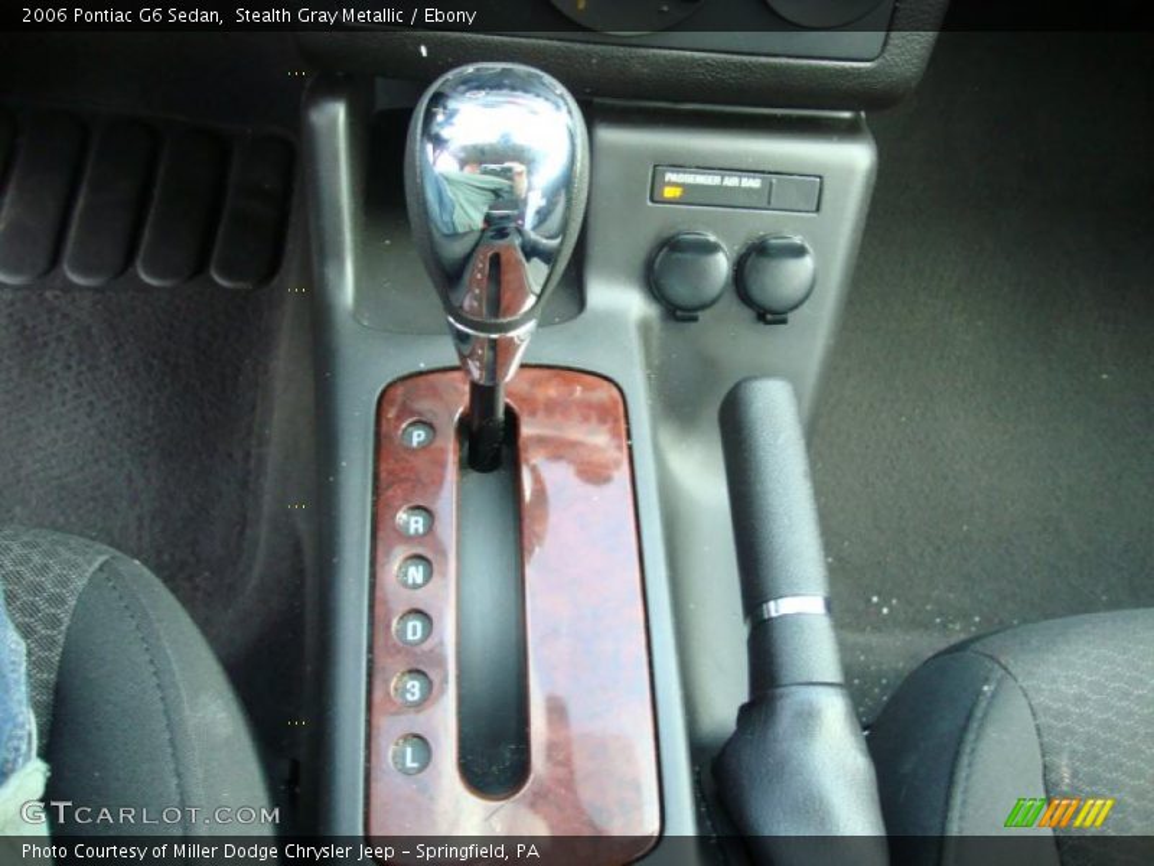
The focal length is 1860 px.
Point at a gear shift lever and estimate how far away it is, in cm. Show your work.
Position in the image: (495, 217)
Opposite edges: (486, 468), (501, 64)
Apparent size = √((501 - 486)² + (468 - 64)²) = 404 px
Real size ≈ 12.2 cm
Distance = focal length · real size / apparent size = 1860 · 12.2 / 404 = 56.2 cm
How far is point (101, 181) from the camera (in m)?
1.00
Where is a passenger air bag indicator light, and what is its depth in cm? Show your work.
Position in the image: (734, 189)
Opposite edges: (651, 184), (820, 194)
Apparent size = √((820 - 651)² + (194 - 184)²) = 169 px
Real size ≈ 6.8 cm
Distance = focal length · real size / apparent size = 1860 · 6.8 / 169 = 74.8 cm
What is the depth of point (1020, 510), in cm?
98.6
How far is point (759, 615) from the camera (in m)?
0.67
